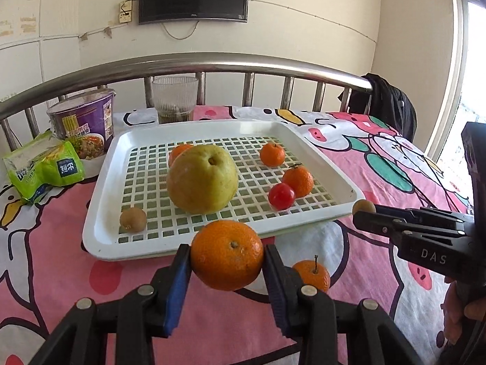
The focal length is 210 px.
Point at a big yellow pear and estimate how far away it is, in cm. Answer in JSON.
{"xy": [203, 179], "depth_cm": 18.1}
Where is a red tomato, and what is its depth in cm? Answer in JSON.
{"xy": [280, 196], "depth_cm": 22.3}
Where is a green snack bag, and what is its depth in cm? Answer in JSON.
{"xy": [47, 161], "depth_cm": 21.8}
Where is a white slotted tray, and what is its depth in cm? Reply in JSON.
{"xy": [132, 177], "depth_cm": 26.8}
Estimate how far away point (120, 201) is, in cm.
23.2
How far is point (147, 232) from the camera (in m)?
0.201
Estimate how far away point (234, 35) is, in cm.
123.9
